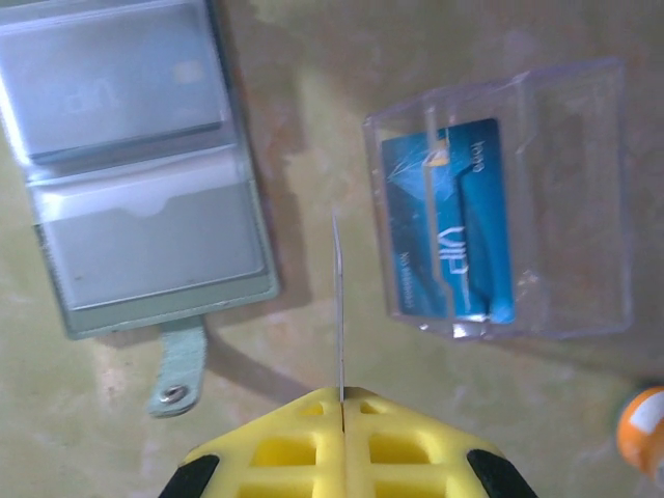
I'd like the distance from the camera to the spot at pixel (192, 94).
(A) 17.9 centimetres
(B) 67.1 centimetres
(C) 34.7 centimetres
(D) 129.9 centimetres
A
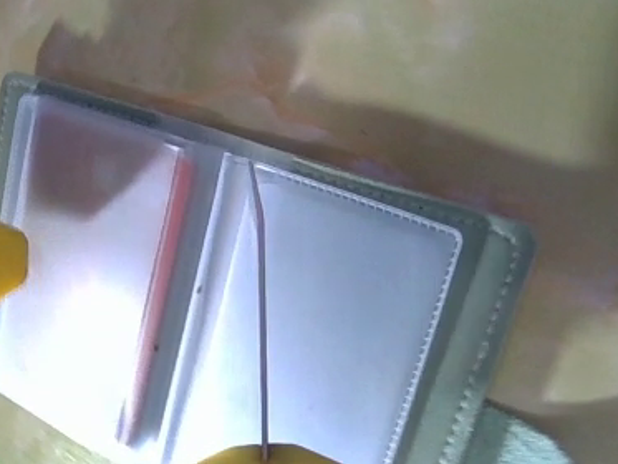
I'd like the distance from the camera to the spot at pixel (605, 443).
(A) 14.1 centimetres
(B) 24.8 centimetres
A
